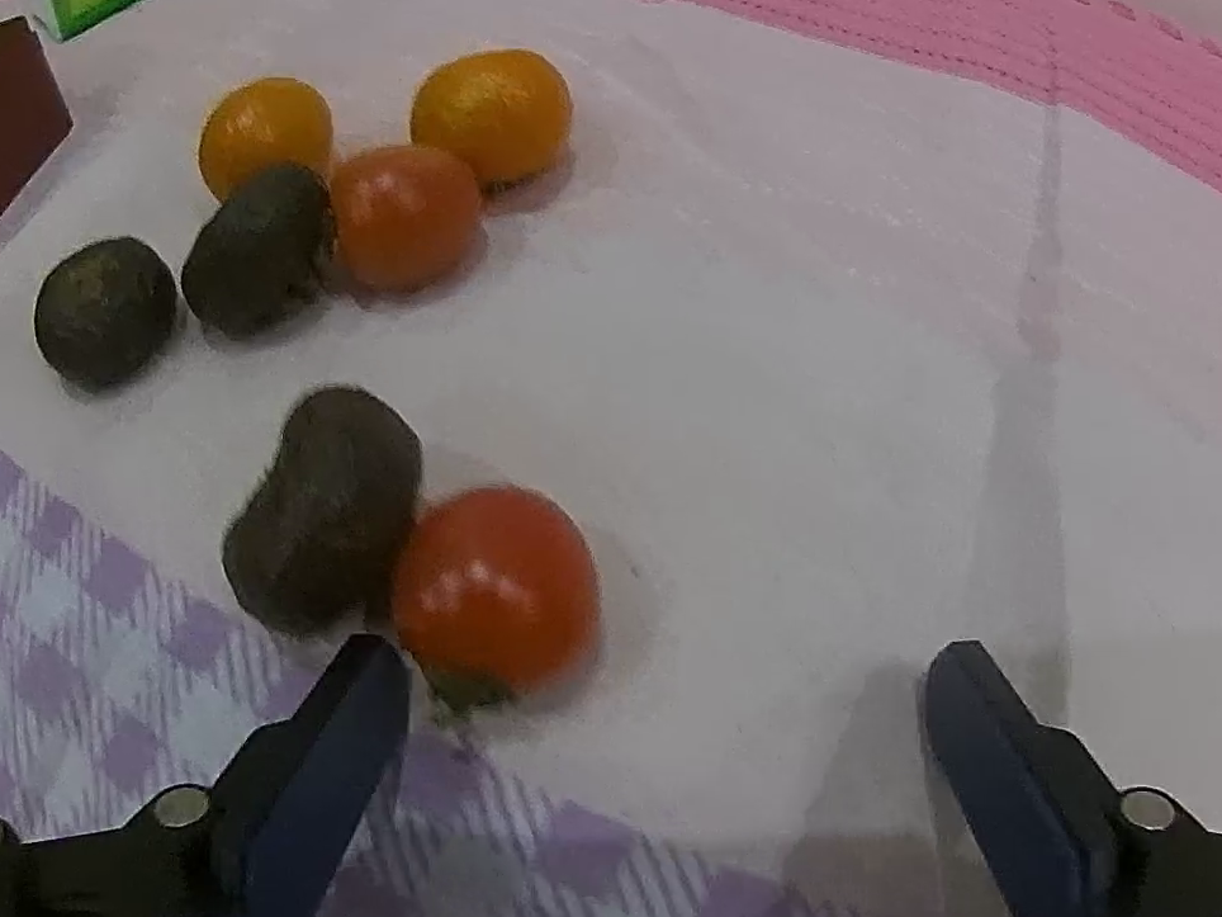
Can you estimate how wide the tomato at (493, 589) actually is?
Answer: roughly 1.2 inches
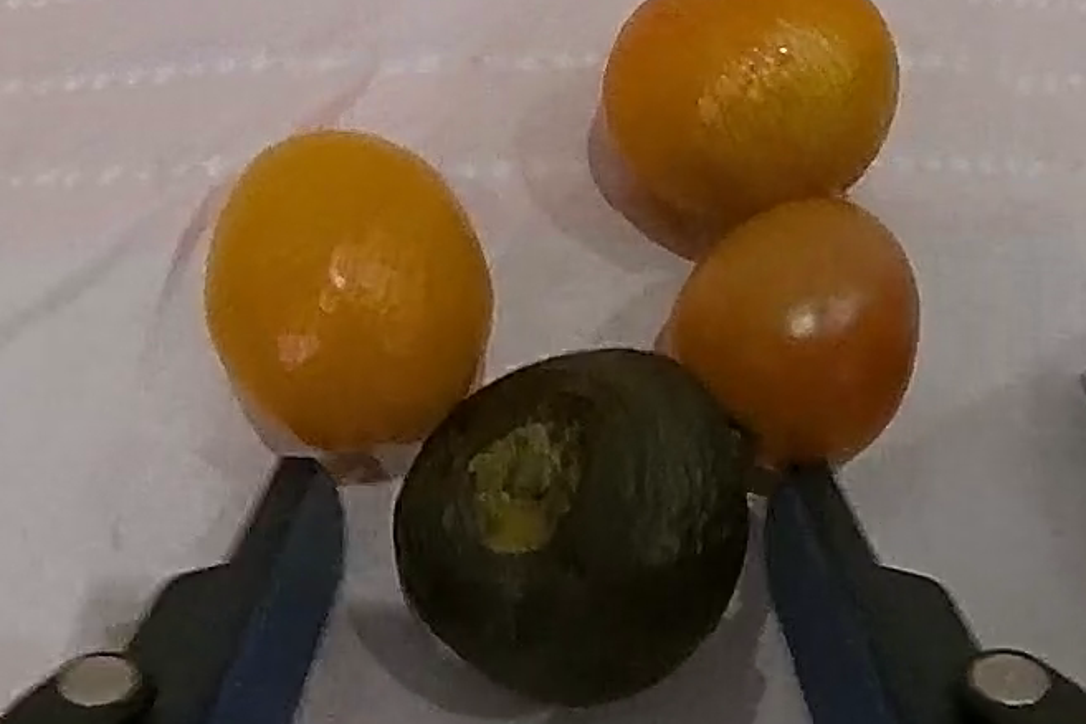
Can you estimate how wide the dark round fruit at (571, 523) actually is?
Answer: roughly 1.6 inches
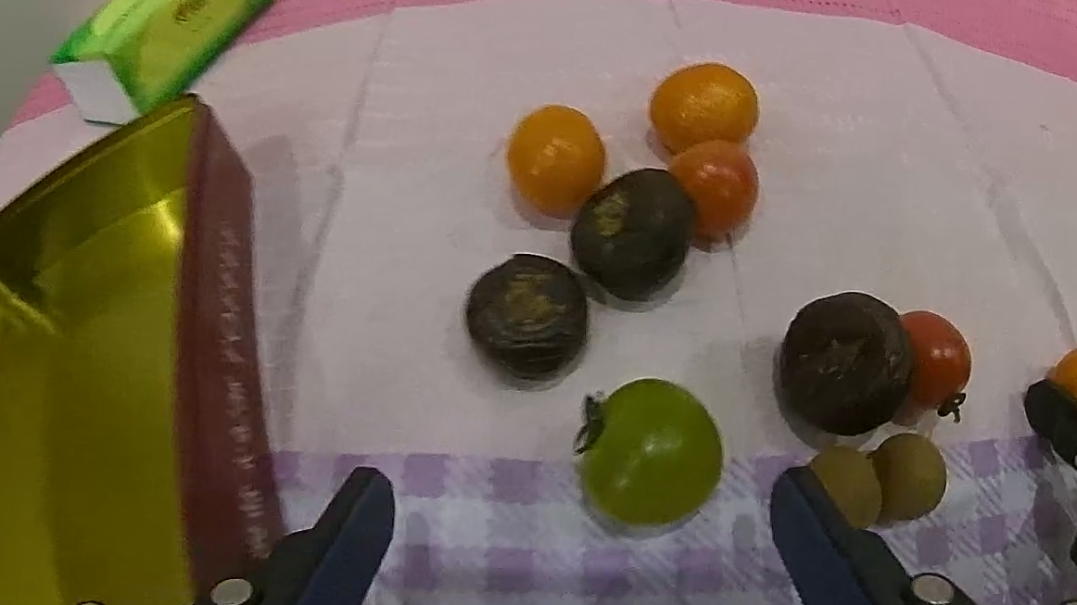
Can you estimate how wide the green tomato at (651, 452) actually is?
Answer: roughly 1.4 inches
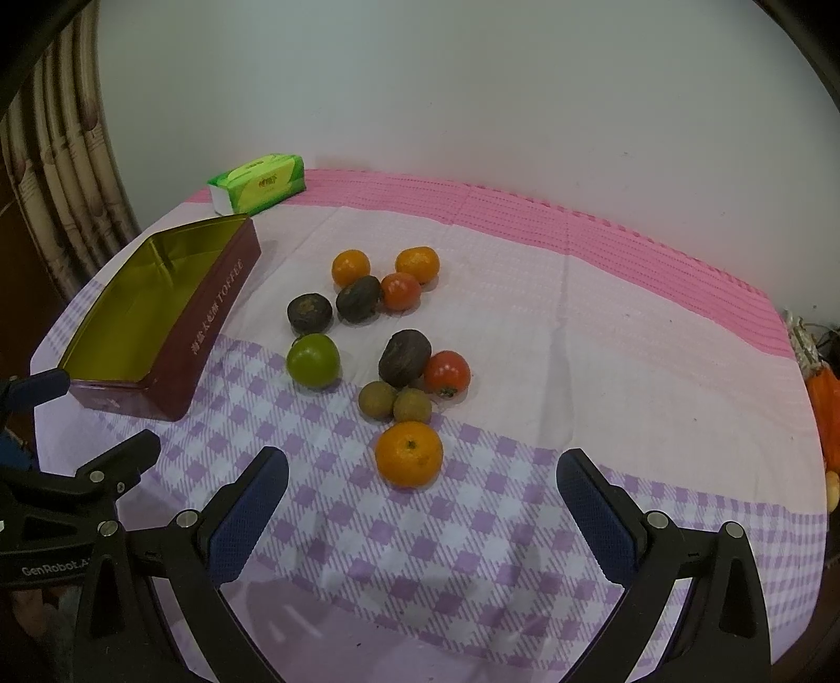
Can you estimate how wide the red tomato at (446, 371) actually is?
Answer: roughly 1.2 inches
